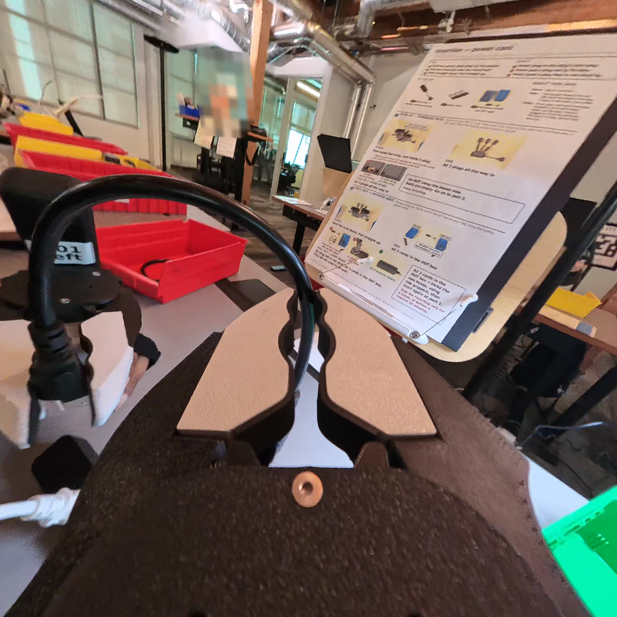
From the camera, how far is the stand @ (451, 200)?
38.0 cm
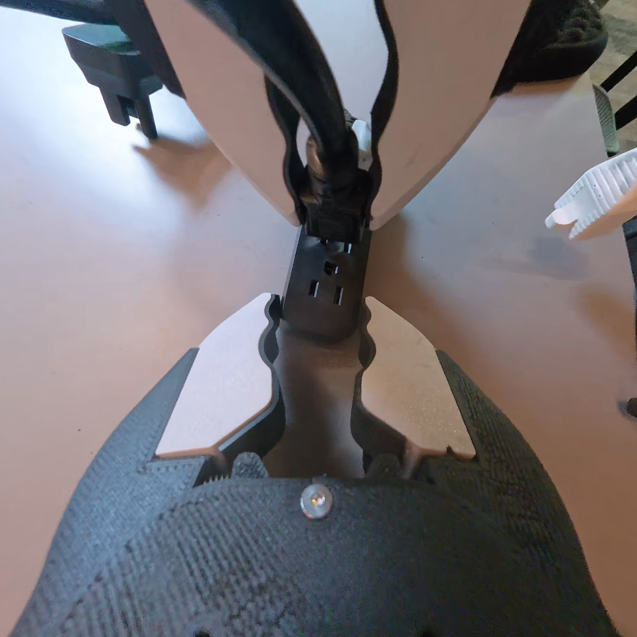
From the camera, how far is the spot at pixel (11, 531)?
11.3 cm
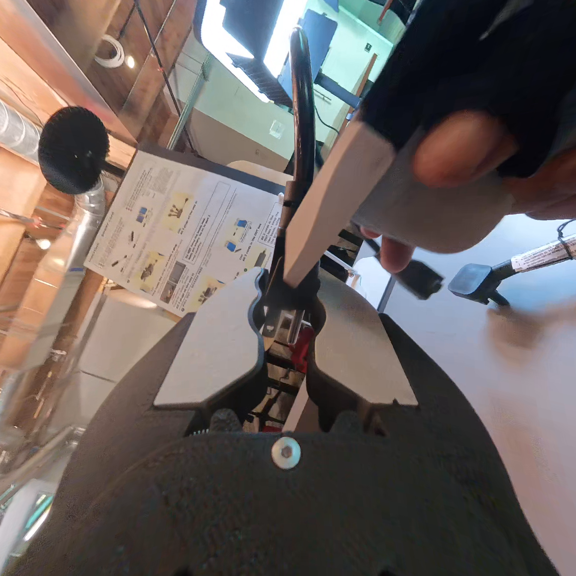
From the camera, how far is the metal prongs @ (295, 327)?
12.2 cm
